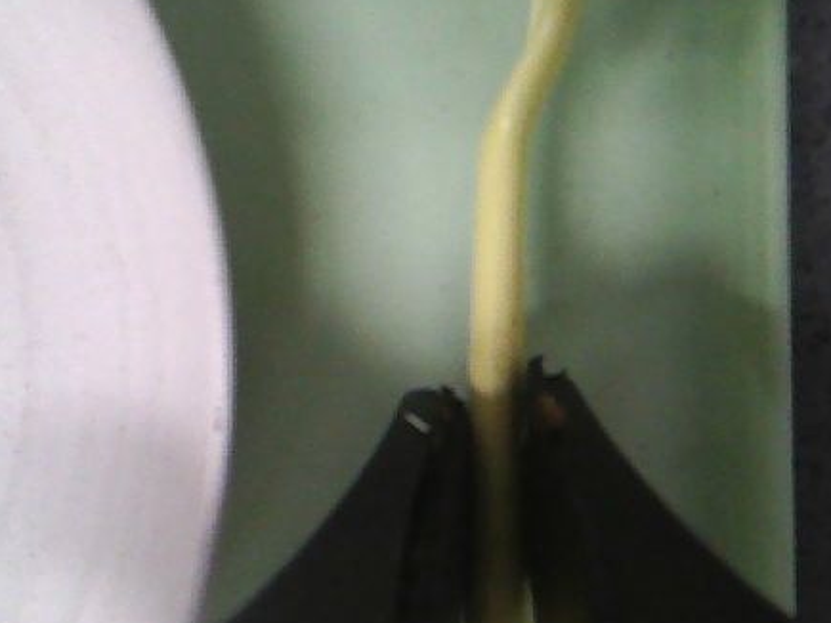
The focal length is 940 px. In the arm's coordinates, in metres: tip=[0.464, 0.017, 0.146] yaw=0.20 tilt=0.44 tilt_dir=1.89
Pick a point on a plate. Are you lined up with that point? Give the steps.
Plate: pixel (50, 362)
Spot straight below the gripper: (499, 459)
Offset right in the image ≈ -0.068 m
Offset up in the image ≈ 0.012 m
Image right, in the arm's axes = (cos(yaw), sin(yaw)) = (cos(0.20), sin(0.20)) = (0.980, 0.199)
Image up, in the arm's axes = (-sin(yaw), cos(yaw)) = (-0.199, 0.980)
Move = offset right × image right + offset up × image up = -0.068 × (0.980, 0.199) + 0.012 × (-0.199, 0.980) = (-0.069, -0.002) m
New position = tip + move = (0.464, 0.017) + (-0.069, -0.002) = (0.395, 0.015) m
Length of the move = √((-0.069)² + (-0.002)²) = 0.069 m
Lined up (within 0.02 m)? 0.069 ≥ 0.02, so no
